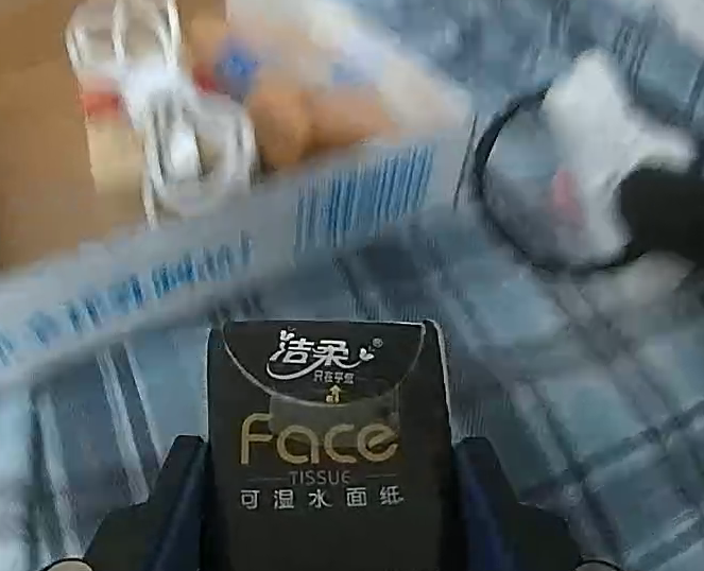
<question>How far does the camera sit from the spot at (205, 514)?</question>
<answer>About 0.108 meters</answer>
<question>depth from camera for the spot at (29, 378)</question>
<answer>About 0.166 meters</answer>
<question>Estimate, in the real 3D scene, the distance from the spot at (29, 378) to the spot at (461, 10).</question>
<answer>About 0.277 meters</answer>
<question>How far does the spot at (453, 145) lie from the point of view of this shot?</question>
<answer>About 0.204 meters</answer>
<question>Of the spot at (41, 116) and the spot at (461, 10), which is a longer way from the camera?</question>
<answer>The spot at (461, 10)</answer>
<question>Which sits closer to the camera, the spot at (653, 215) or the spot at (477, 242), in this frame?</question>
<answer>The spot at (653, 215)</answer>
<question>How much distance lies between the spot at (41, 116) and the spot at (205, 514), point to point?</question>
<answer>About 0.210 meters</answer>
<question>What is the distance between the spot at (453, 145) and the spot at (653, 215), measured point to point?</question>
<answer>About 0.097 meters</answer>
